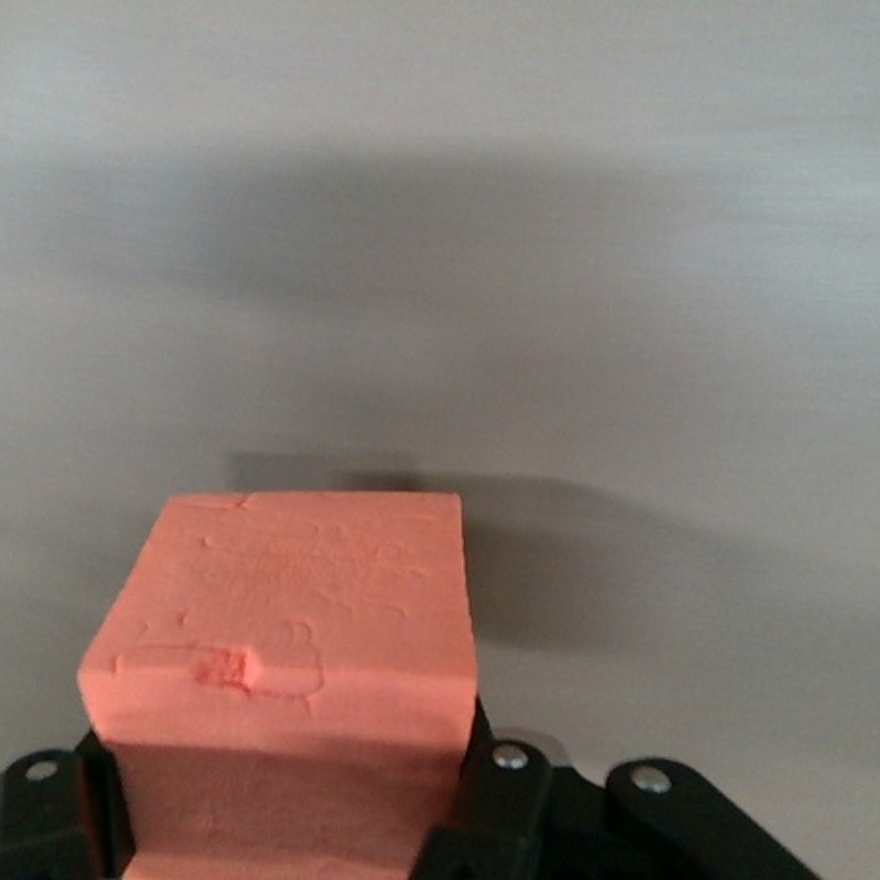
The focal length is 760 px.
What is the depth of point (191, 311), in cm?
20.0
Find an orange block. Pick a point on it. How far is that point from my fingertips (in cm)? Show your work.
Where the fingertips would meet: at (304, 688), depth ≈ 16.4 cm
Orange block: at (277, 672), depth ≈ 11.6 cm
Forward = object depth − fingertip depth = 11.6 − 16.4 = -4.8 cm
Right of the fingertips ≈ -0.1 cm
Down from the fingertips ≈ -2.0 cm
Distance = √(forward² + right² + down²) = √((-4.8)² + (-0.1)² + (-2.0)²) = 5.2 cm
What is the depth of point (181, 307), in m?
0.20
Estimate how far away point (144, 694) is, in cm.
11.4
